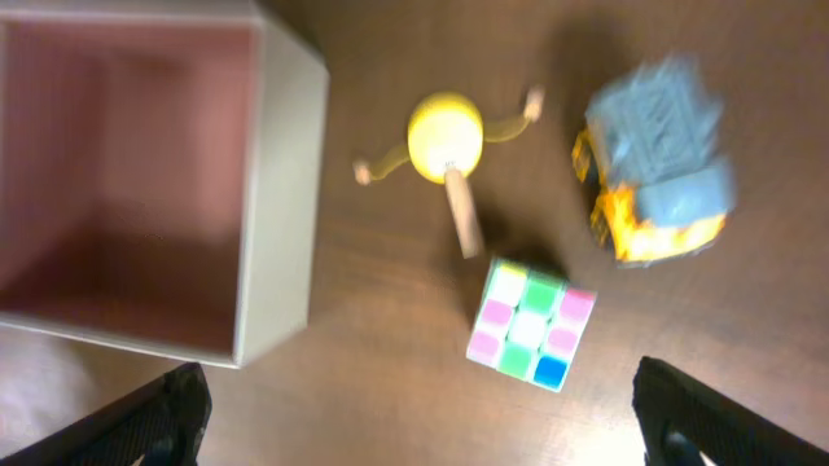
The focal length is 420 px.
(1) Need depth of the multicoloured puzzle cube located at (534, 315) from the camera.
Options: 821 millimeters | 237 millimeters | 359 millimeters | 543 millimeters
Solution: 237 millimeters
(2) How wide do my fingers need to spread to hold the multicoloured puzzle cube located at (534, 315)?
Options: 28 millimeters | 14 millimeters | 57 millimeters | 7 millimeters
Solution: 57 millimeters
